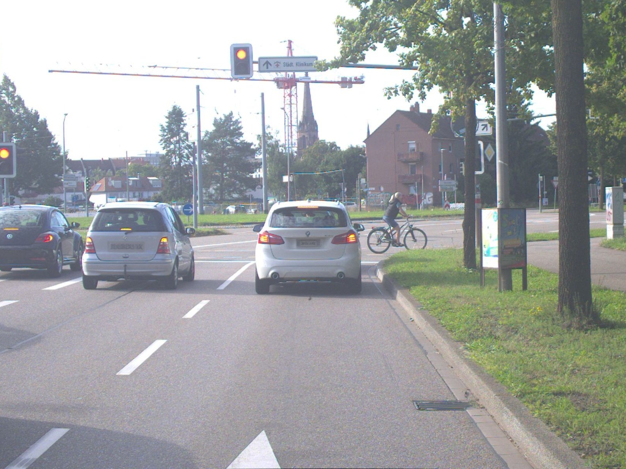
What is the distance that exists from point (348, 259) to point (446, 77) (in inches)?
142

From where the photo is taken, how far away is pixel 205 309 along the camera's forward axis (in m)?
19.4

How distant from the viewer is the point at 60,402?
10.5 metres

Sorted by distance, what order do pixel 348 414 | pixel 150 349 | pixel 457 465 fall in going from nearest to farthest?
pixel 457 465 < pixel 348 414 < pixel 150 349

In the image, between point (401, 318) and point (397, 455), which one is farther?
point (401, 318)

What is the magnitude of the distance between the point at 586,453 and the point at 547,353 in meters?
4.90

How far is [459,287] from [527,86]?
396cm

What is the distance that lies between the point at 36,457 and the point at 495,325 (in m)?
7.78

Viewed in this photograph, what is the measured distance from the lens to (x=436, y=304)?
18.1m

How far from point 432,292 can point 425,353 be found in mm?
6150

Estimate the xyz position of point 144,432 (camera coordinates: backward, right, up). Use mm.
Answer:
(-9139, -1149, -1337)

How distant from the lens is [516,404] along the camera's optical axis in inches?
374

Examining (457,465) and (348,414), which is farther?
(348,414)

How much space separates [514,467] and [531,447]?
31 cm

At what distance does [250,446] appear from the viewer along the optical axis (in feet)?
27.9

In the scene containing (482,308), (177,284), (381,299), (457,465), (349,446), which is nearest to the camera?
(457,465)

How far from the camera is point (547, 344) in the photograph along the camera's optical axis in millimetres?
13046

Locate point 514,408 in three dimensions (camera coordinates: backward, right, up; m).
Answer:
(-9.52, 1.43, -1.23)

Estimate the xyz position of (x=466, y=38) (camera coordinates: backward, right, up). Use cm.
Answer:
(-2161, 249, 315)

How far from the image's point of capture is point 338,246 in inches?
865

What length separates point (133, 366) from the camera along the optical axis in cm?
1274

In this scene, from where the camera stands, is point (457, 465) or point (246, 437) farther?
point (246, 437)

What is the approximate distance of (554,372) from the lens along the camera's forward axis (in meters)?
11.0
